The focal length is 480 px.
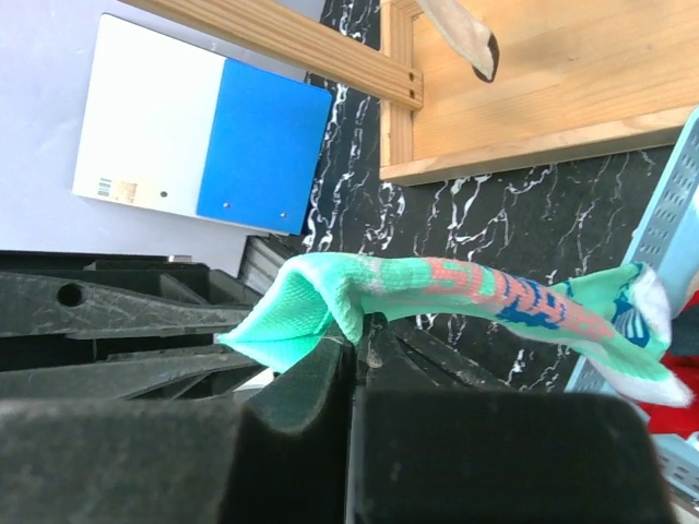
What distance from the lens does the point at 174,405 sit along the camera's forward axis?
0.03 m

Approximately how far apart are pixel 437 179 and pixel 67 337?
0.47 m

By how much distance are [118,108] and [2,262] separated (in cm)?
54.2

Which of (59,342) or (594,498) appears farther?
(59,342)

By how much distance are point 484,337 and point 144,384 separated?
0.44 meters

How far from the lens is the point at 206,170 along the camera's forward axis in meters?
0.70

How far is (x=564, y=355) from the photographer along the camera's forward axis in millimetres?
473

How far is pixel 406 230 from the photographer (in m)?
0.62

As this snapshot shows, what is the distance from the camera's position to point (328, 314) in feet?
0.48

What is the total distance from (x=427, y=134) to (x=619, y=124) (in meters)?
0.25

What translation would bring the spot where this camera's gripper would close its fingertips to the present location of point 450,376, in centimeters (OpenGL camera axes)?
(12.2, -12.2, -42.7)

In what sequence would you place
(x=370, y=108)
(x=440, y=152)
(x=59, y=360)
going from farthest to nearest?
(x=370, y=108) → (x=440, y=152) → (x=59, y=360)

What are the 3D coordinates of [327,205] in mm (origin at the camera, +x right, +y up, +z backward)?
(-33, 87, -739)

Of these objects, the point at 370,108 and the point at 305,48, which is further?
the point at 370,108

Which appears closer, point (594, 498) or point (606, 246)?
point (594, 498)

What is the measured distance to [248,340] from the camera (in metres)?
0.15

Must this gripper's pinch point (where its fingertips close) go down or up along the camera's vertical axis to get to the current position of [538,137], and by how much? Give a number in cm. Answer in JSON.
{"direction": "up", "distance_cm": 14.0}

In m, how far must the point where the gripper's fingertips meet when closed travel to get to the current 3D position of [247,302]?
0.06

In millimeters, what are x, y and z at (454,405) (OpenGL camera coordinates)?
(7, -10, -33)

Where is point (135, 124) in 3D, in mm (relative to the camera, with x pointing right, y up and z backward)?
(-285, 184, -657)

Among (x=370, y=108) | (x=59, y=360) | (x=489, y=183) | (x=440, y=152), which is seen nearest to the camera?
(x=59, y=360)

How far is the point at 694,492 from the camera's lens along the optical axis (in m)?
0.35

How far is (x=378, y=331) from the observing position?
121mm

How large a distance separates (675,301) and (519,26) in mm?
332

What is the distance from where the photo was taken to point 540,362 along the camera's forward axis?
49.1cm

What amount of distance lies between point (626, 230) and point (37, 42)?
0.68m

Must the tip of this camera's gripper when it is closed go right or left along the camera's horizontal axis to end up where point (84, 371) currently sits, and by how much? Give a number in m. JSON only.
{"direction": "left", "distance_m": 0.091}
